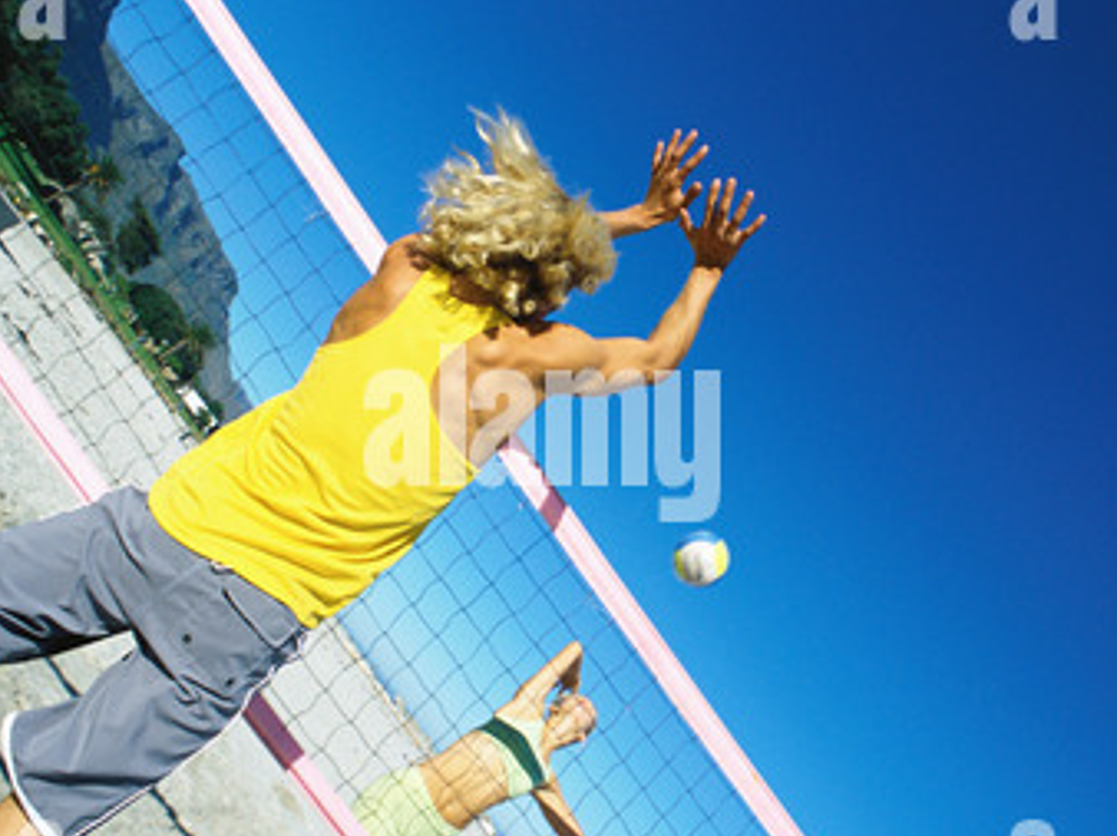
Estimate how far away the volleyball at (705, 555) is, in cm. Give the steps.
Opposite edges: (672, 559), (731, 559)
Actual size: about 29.2 cm
Apparent size = 731 - 672 = 59 px
Focal length: about 870 px
Depth = focal length * actual size / apparent size = 870 * 29.2 / 59 = 430.6 cm
